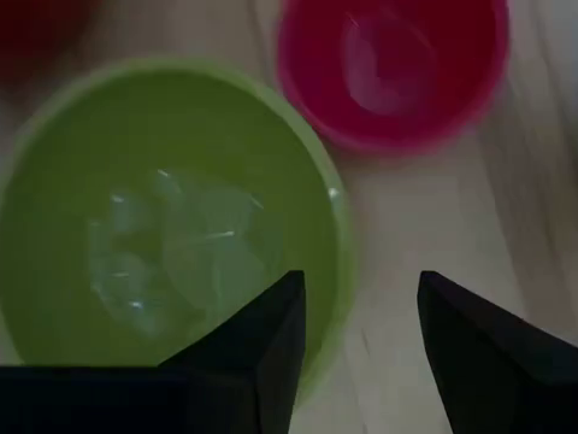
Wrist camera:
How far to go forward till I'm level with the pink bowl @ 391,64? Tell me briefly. 0.163 m ahead.
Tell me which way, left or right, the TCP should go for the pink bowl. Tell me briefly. Right for the pink bowl.
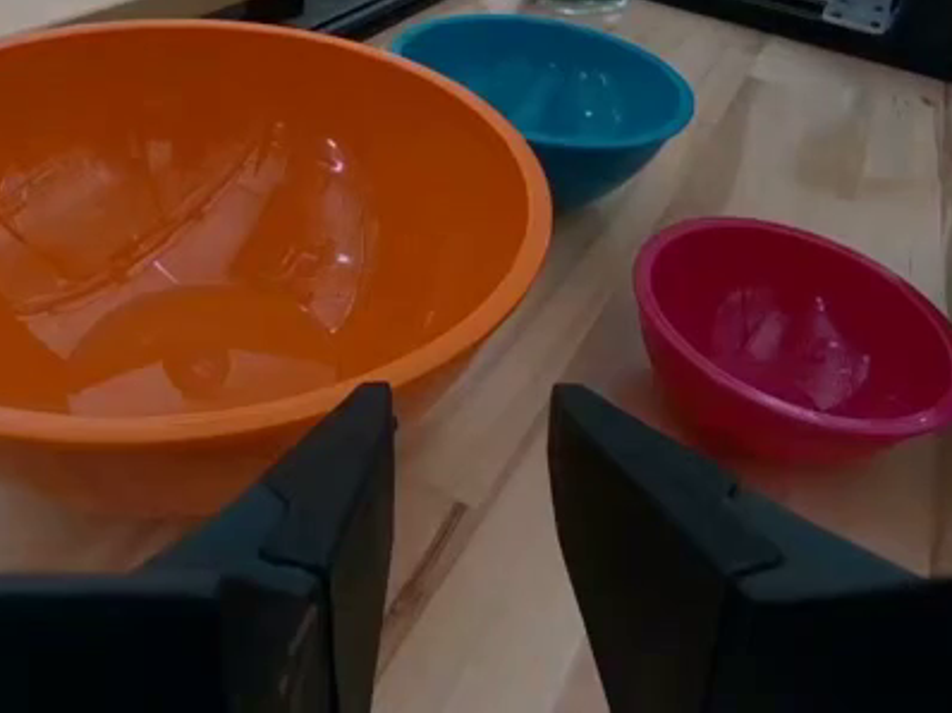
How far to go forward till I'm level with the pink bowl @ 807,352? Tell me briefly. 0.185 m ahead.
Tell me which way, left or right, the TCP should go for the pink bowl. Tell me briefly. Right for the pink bowl.
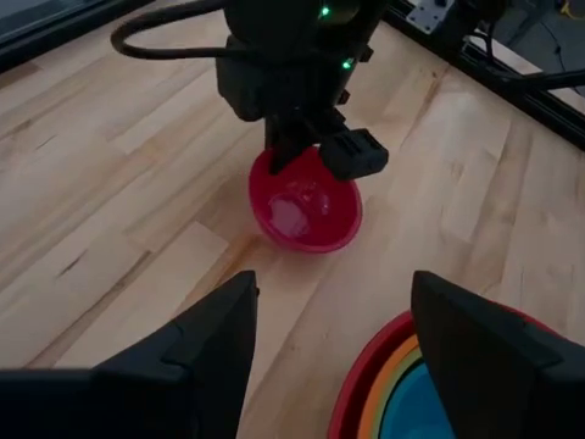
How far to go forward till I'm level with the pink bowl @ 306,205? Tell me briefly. 0.288 m ahead.
